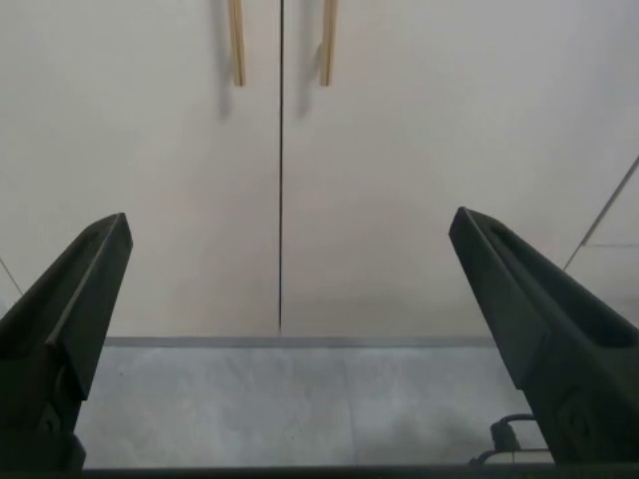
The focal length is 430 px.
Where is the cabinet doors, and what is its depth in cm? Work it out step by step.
Pixel: (396, 186)
Endpoints: (284, 168), (627, 168)
Size in pixels = 627 − 284 = 343 px
True size ≈ 37.8 cm
Distance = focal length × true size / size in pixels = 430 × 37.8 / 343 = 47.4 cm
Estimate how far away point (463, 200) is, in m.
0.496
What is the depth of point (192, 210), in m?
0.500
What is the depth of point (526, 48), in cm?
37.6
